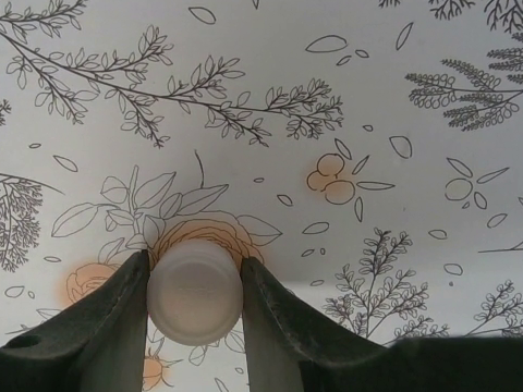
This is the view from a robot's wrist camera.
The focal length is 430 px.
[request] Estimate the distance from the fingertips to the whitish round bottle cap at (195, 288). (Unit: m)
[reply] The straight-line distance between the gripper tips and the whitish round bottle cap at (195, 288) is 0.017 meters.
